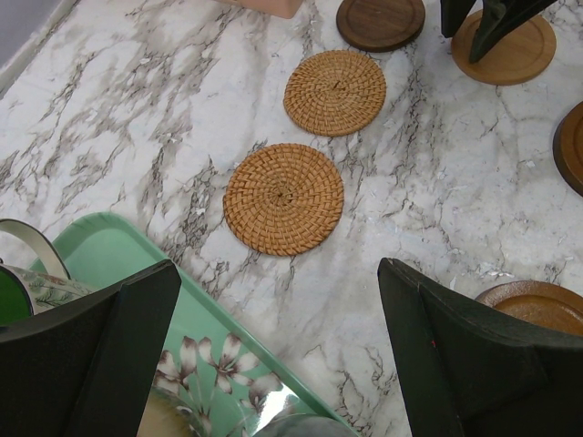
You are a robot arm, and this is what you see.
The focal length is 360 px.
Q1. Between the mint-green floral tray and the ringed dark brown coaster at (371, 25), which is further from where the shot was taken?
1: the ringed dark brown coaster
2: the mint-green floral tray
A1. 1

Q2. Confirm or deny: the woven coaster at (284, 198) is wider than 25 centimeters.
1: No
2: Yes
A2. 1

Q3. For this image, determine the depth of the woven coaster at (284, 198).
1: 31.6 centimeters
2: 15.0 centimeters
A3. 1

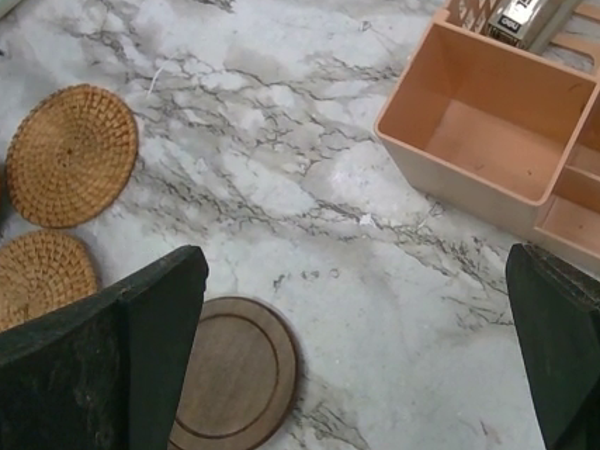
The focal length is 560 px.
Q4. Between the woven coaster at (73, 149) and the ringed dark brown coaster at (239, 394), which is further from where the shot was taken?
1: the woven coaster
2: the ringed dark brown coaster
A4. 1

